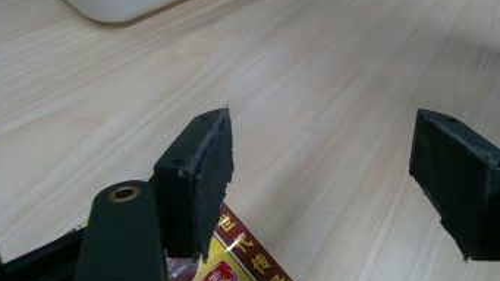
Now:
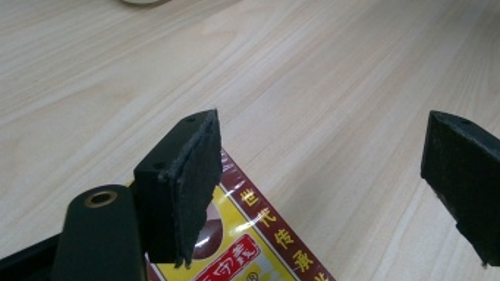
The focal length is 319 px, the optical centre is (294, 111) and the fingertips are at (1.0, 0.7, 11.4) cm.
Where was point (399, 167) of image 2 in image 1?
[373, 185]
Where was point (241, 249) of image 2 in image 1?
[217, 277]
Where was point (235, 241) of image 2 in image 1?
[211, 269]
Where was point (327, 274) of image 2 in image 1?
out of view
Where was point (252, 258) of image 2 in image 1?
out of view
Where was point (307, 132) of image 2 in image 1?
[282, 153]
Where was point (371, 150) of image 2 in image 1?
[346, 169]
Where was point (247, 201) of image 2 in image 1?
[223, 226]
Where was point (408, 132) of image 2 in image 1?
[380, 150]
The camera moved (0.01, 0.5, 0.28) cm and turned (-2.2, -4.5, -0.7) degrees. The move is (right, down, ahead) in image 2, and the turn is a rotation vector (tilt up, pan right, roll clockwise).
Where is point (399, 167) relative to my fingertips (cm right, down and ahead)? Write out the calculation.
Match in image 1: (373, 185)
Lens distortion: small
Without the rotation = (373, 185) rotated by (2.2, 4.5, 0.7) degrees = (399, 175)
Shift in y = 175 - 167 = 8 px, too small to triangulate
Estimated depth ≈ 18.4 cm
Right of the camera = (x - centre x) * depth / focal length = (399 - 294) * 18.4 / 319 = 6.1 cm
Down from the camera = (y - centre y) * depth / focal length = (167 - 111) * 18.4 / 319 = 3.2 cm
Offset = (right, down, depth) - fingertips = (6.1, 3.2, 18.4) - (1.0, 0.7, 11.4) = (5.1, 2.5, 7.0) cm
If I closed now, would that point be between the fingertips? no
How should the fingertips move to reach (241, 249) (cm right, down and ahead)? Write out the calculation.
Match in image 1: (217, 277)
Lens distortion: small
Without the rotation = (217, 277) rotated by (2.2, 4.5, 0.7) degrees = (242, 259)
Shift in y = 259 - 249 = 10 px
Pixels from centre = 259 - 111 = 148 px
Depth = (focal length * move down - pixels from centre * move ahead) / shift = (319 * 0.5 - 148 * 0.28) / 10 = (159.5 - 41.44) / 10 = 118.06 / 10 = 11.8 cm
Right of the camera = (x - centre x) * depth / focal length = (241 - 294) * 11.8 / 319 = -2.0 cm
Down from the camera = (y - centre y) * depth / focal length = (249 - 111) * 11.8 / 319 = 5.1 cm
Offset = (right, down, depth) - fingertips = (-2.0, 5.1, 11.8) - (1.0, 0.7, 11.4) = (-3.0, 4.4, 0.4) cm
If I closed now, would that point be between the fingertips? no
